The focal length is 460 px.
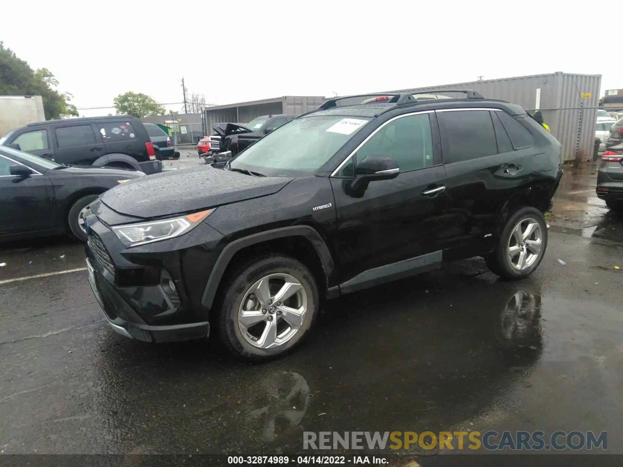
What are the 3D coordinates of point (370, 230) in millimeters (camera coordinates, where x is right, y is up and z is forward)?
(463, 27, 3650)

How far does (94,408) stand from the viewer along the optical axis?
9.44ft

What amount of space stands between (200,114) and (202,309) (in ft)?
116

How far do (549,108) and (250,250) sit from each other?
14018 millimetres

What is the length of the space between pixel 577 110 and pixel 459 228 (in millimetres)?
13508

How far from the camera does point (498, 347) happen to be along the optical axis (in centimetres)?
357

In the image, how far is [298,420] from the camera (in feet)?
9.02

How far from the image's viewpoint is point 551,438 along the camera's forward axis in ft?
8.54

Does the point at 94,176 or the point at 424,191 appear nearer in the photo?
the point at 424,191

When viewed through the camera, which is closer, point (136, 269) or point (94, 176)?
point (136, 269)

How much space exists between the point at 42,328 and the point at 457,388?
11.2ft

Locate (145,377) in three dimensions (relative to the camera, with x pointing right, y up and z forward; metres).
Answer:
(-1.15, -1.00, 3.21)

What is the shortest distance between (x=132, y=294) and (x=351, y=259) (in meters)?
1.61

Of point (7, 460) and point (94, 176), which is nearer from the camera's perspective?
point (7, 460)

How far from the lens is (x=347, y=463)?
96.1 inches

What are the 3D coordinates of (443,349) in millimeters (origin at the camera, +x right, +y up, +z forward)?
(1016, -894, 3553)

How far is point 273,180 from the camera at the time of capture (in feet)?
11.5

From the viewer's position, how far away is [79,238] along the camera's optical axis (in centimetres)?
647

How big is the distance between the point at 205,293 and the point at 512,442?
2.02 meters

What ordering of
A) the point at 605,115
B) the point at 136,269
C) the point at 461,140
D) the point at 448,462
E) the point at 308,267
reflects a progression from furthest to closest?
the point at 605,115
the point at 461,140
the point at 308,267
the point at 136,269
the point at 448,462

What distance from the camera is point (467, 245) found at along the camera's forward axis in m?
4.34

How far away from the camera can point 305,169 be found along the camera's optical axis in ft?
12.0

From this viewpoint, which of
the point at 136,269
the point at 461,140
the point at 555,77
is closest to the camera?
the point at 136,269
